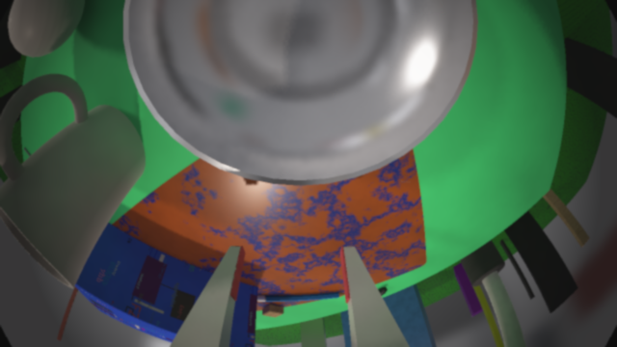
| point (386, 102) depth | 96 mm |
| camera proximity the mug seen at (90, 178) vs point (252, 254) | the mug seen at (90, 178) |
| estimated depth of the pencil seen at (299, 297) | 252 mm |
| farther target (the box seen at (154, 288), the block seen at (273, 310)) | the block |
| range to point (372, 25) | 83 mm |
